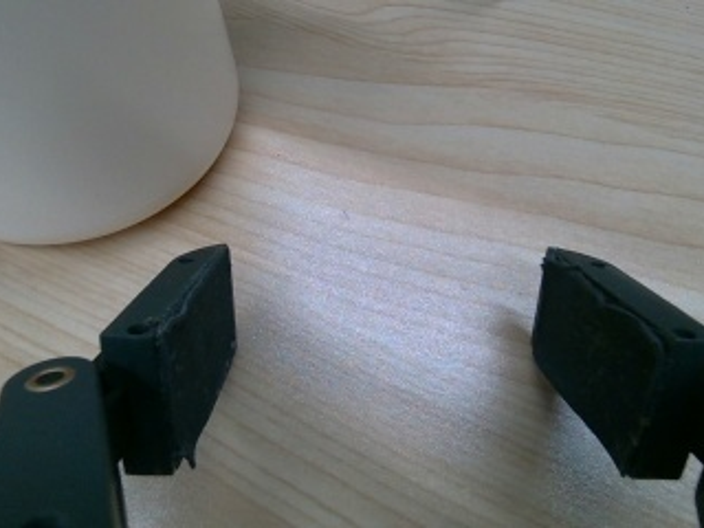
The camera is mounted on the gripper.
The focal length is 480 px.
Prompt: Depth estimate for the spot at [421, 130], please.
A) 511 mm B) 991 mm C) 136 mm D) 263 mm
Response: C

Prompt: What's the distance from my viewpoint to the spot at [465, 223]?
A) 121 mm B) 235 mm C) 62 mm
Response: A

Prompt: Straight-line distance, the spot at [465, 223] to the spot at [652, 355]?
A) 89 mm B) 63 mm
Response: B

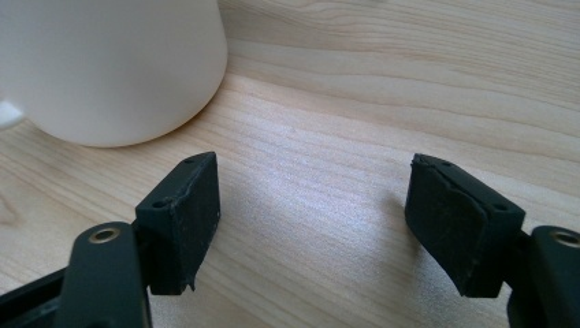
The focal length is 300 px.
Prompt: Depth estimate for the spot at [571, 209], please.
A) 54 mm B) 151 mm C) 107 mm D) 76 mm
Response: C

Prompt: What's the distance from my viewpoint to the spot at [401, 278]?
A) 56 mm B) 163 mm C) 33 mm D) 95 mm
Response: D

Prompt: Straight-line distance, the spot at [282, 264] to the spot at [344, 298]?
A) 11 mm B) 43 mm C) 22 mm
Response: C

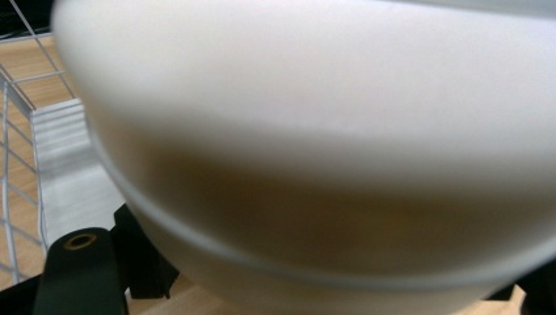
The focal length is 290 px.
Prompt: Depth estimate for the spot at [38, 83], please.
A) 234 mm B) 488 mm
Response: A

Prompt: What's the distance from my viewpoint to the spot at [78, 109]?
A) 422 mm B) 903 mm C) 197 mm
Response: C

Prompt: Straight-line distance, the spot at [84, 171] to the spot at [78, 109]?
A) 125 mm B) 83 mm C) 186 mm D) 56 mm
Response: D

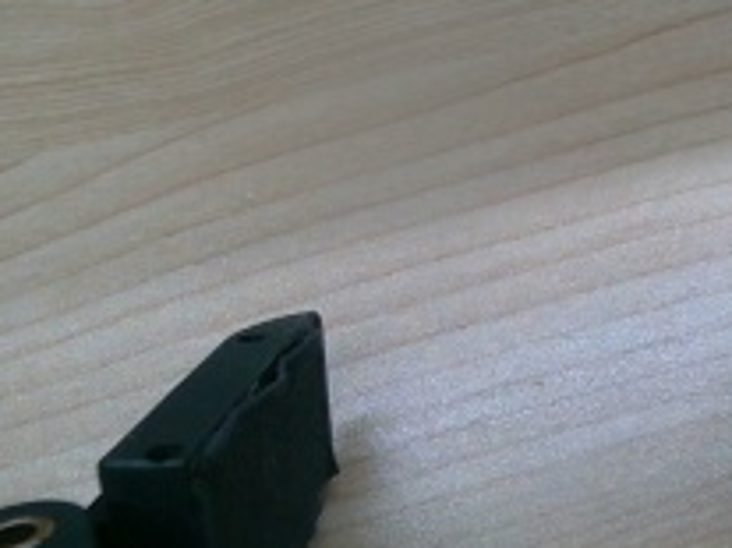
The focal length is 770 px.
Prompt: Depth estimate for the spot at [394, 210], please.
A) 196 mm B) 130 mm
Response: B

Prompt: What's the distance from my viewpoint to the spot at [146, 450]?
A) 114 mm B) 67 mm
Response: B

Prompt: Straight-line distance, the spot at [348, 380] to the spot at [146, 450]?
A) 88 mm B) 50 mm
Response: B

